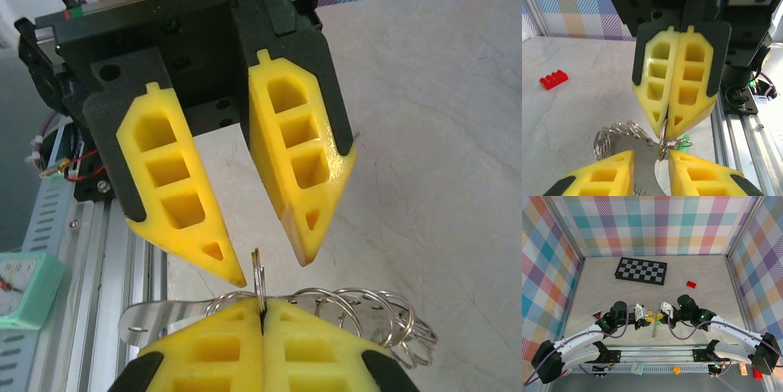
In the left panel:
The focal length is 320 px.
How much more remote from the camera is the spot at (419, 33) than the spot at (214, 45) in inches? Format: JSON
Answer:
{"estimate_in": 15.2}
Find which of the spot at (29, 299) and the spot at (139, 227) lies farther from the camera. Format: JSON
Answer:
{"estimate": "spot at (29, 299)"}
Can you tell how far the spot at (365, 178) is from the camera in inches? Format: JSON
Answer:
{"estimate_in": 13.5}
